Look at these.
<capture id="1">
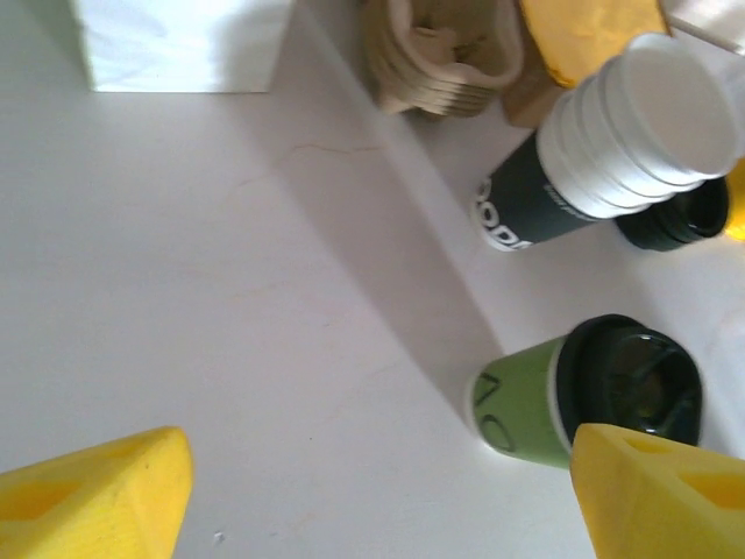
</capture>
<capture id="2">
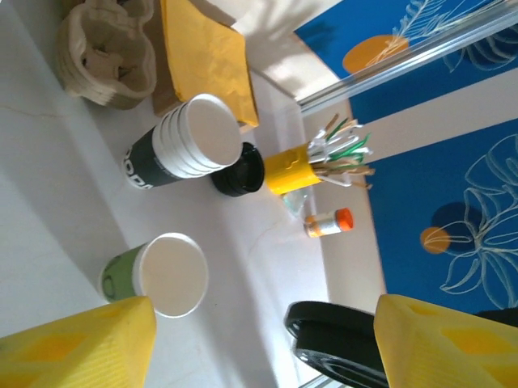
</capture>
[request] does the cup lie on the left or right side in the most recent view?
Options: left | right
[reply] left
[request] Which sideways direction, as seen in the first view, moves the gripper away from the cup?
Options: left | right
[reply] left
